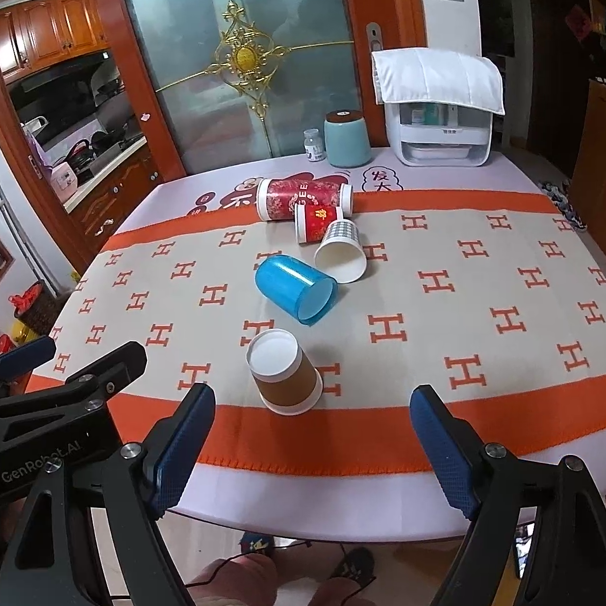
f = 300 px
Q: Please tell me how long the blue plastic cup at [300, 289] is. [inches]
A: Around 5 inches
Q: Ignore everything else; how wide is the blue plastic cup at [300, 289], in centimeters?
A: Around 7 centimeters
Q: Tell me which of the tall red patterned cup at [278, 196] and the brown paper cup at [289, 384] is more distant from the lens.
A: The tall red patterned cup
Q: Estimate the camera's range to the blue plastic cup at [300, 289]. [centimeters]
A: Around 38 centimeters
